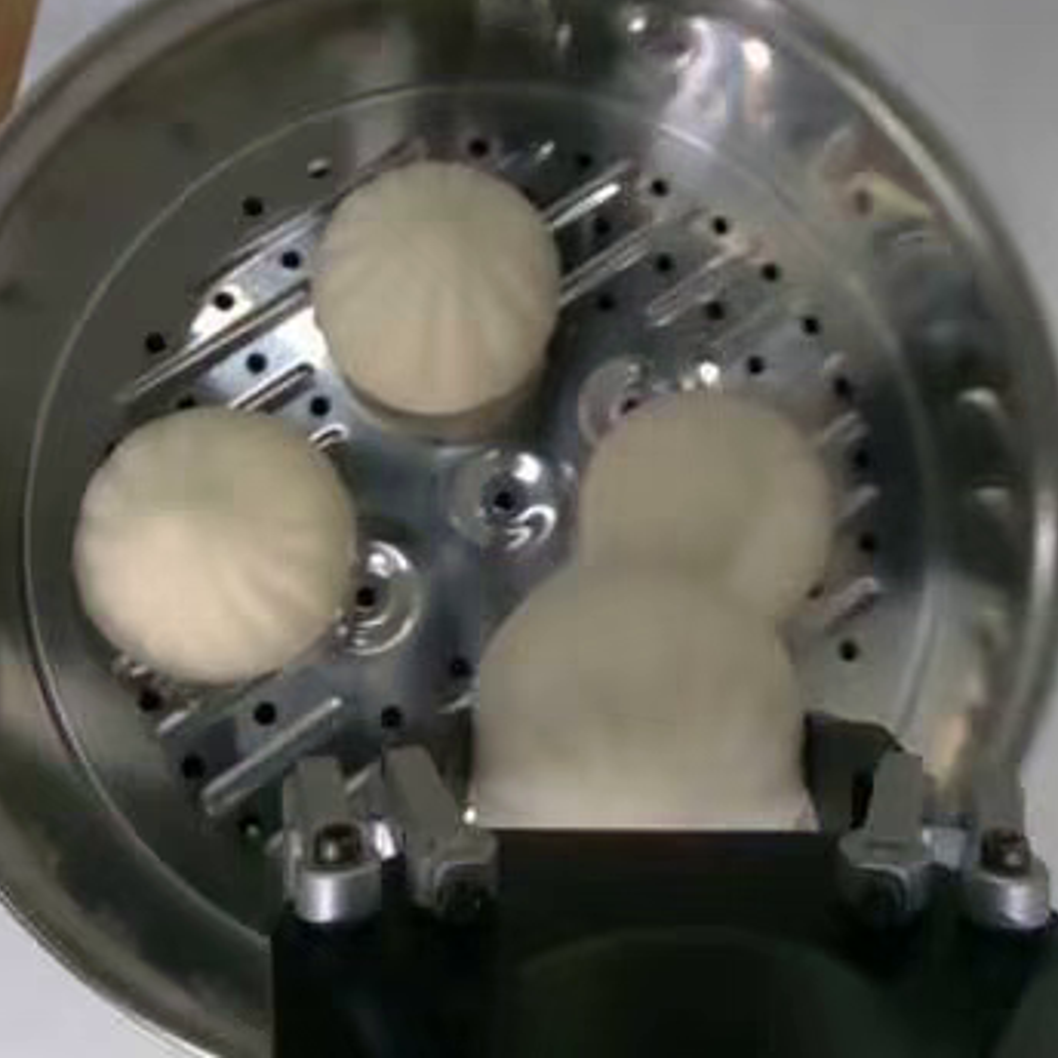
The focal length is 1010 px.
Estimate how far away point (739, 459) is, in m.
0.277
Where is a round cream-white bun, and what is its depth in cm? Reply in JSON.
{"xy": [213, 539], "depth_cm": 25.8}
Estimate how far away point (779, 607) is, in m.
0.285
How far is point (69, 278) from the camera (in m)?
0.299
